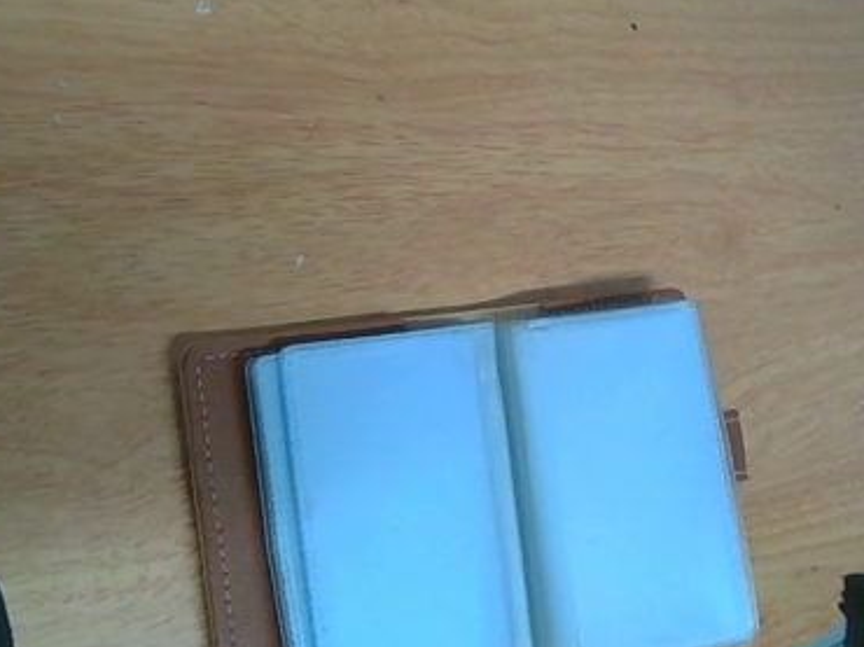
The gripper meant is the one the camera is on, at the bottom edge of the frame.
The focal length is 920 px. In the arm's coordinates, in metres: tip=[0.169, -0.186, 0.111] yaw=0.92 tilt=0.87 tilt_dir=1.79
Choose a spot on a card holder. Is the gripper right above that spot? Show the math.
Card holder: at (489, 547)
Spot straight below the gripper: (92, 544)
Error right in the picture: about 0.093 m
Error up in the picture: about -0.003 m
Picture right, in the arm's axes = (cos(yaw), sin(yaw)) = (cos(0.92), sin(0.92)) = (0.606, 0.796)
Picture up, in the arm's axes = (-sin(yaw), cos(yaw)) = (-0.796, 0.606)
Move = error right * picture right + error up * picture up = 0.093 * (0.606, 0.796) + (-0.003) * (-0.796, 0.606) = (0.059, 0.072) m
Target = tip + move = (0.169, -0.186) + (0.059, 0.072) = (0.228, -0.114) m
Distance to move = sqrt(0.059^2 + 0.072^2) = 0.093 m
Lined up (within 0.02 m)? 0.093 >= 0.02, so no
